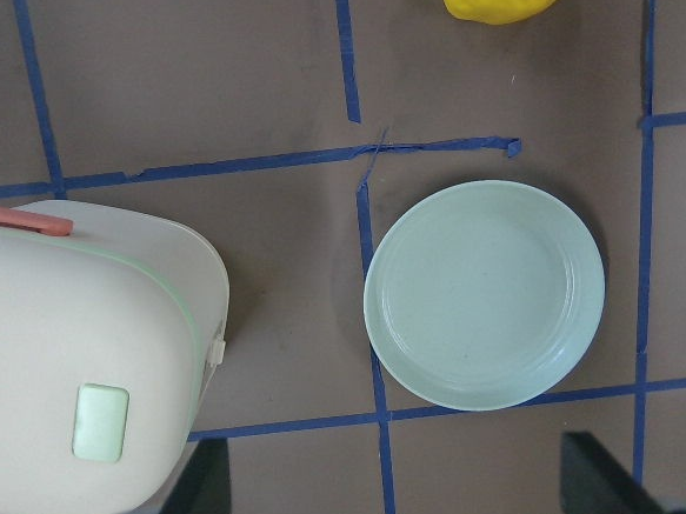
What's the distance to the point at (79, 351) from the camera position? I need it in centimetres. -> 28.5 centimeters
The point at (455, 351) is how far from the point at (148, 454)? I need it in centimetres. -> 27.0 centimeters
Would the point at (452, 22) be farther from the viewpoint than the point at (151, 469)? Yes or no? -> Yes
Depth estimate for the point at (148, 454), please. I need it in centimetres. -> 30.6 centimeters
